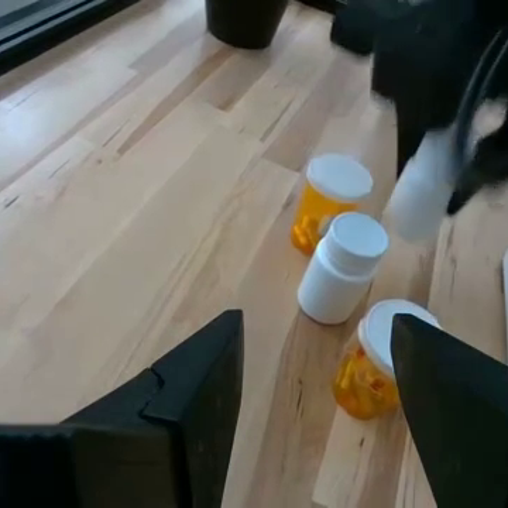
Prompt: On which side, left or right, of the fingers is the bottle at (340, 273)?
(A) right (B) left
Response: (A) right

Prompt: Relative to my gripper, is the white cap at (340, 178) on the left or the right?
(A) left (B) right
Response: (B) right

Prompt: What's the along-axis gap between the gripper tips and the white cap at (340, 178)?
(A) 14.7 cm (B) 31.0 cm (C) 45.1 cm (D) 21.4 cm
Response: (D) 21.4 cm

